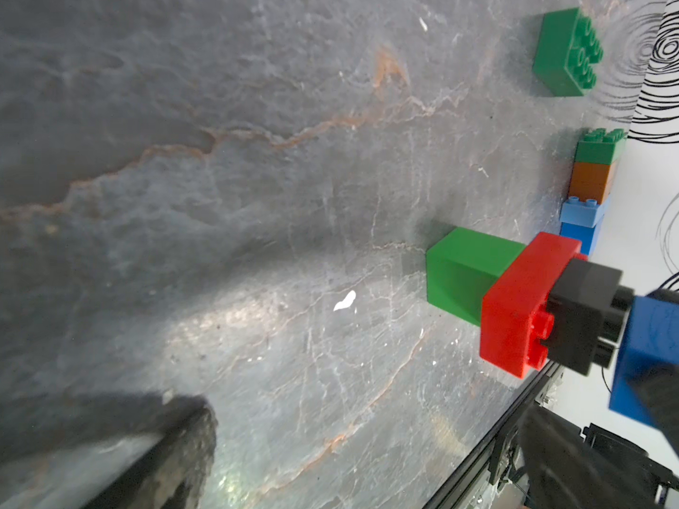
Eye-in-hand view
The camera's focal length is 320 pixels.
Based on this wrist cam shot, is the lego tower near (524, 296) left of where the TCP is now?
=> no
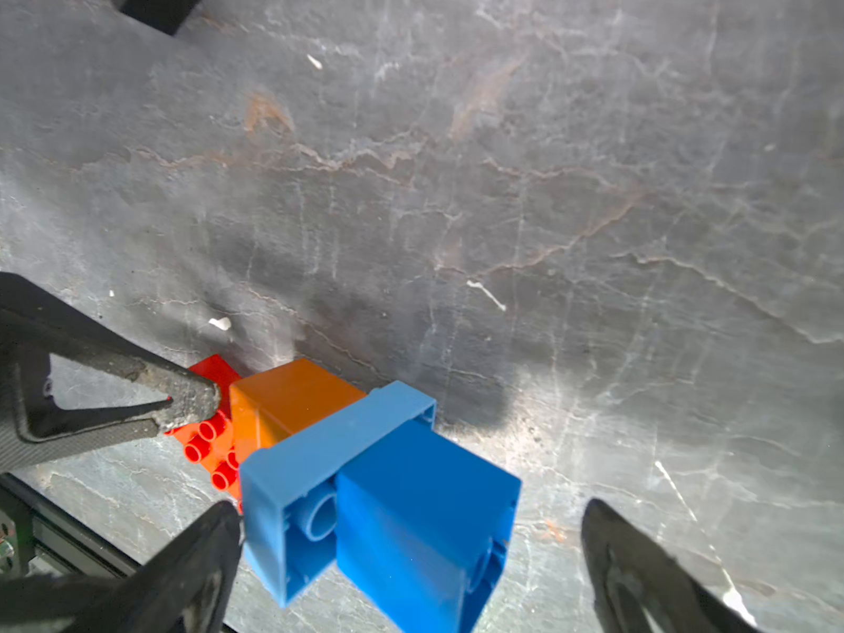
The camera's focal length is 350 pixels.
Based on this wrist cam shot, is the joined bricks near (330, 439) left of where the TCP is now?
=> yes
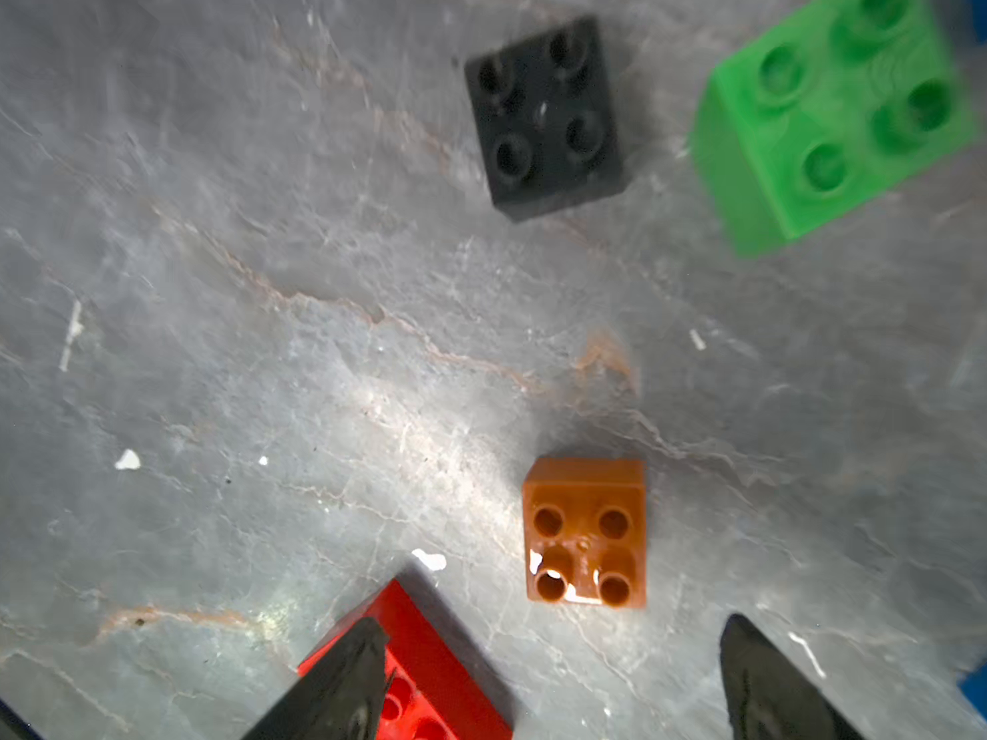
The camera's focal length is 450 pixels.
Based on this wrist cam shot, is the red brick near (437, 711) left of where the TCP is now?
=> yes
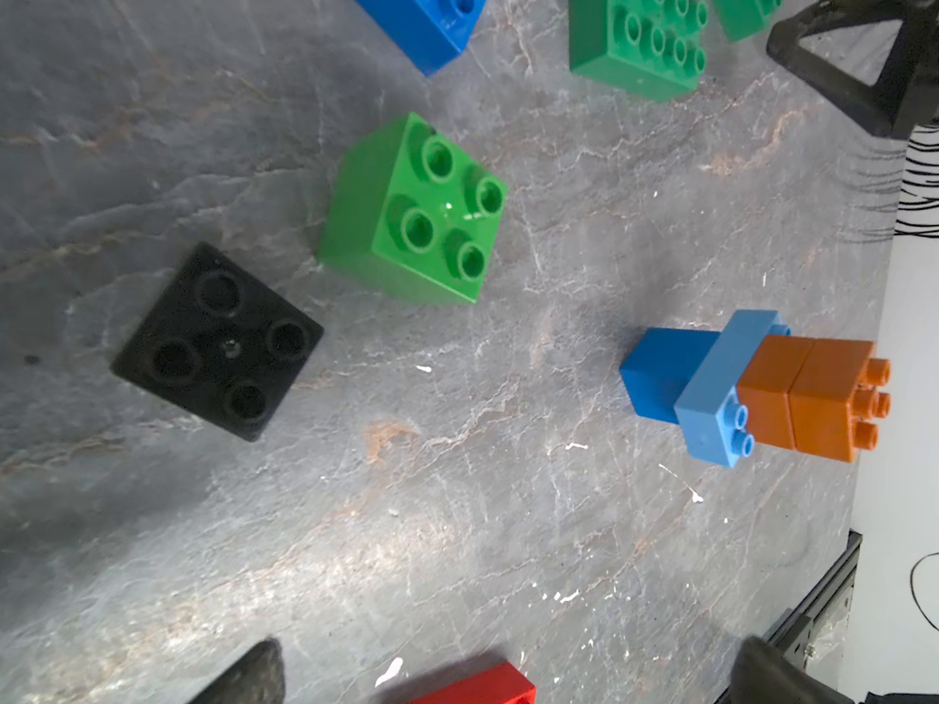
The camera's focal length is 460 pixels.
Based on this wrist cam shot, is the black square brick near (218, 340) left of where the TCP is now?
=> yes
